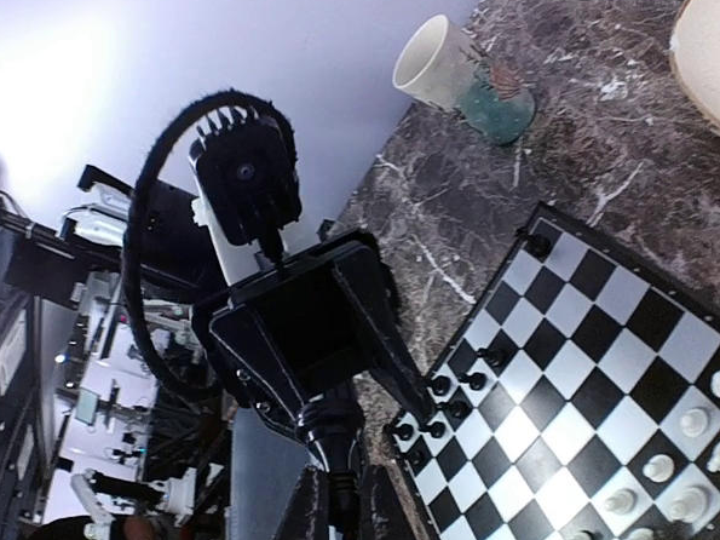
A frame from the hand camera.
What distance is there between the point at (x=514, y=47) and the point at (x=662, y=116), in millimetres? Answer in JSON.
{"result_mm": 272}
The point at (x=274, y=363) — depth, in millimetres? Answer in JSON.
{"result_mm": 152}
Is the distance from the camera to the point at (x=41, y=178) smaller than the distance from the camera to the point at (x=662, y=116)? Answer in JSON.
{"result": false}
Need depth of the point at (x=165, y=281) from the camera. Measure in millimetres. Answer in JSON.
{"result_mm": 237}
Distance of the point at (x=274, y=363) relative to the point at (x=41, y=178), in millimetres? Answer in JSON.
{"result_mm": 847}
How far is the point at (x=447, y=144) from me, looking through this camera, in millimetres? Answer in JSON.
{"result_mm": 546}
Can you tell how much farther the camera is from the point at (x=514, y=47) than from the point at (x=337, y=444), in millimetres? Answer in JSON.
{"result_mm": 373}
